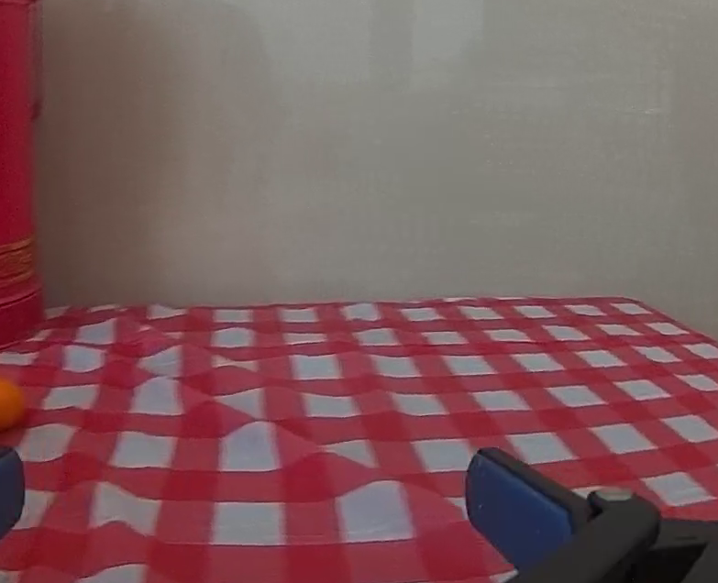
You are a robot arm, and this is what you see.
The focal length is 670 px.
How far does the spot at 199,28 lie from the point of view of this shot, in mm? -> 569 mm
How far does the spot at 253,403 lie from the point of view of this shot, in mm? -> 405 mm
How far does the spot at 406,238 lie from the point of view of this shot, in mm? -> 653 mm
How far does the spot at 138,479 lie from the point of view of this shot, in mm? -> 314 mm
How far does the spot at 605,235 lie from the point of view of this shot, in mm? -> 696 mm
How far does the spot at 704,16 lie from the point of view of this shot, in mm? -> 665 mm
